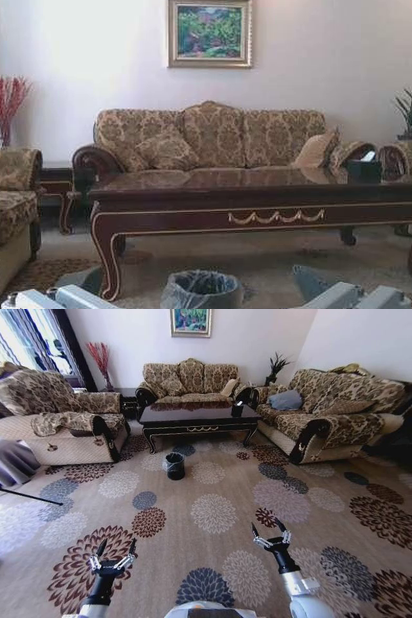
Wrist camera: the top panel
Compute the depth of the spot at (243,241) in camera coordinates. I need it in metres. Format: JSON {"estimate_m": 2.796}
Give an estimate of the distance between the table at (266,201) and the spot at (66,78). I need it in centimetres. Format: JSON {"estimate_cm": 253.7}
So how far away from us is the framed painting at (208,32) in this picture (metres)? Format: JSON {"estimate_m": 3.890}
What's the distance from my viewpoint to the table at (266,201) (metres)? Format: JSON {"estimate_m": 1.891}
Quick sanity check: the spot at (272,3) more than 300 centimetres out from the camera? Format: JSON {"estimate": true}
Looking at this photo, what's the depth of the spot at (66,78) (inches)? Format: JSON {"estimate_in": 145.6}
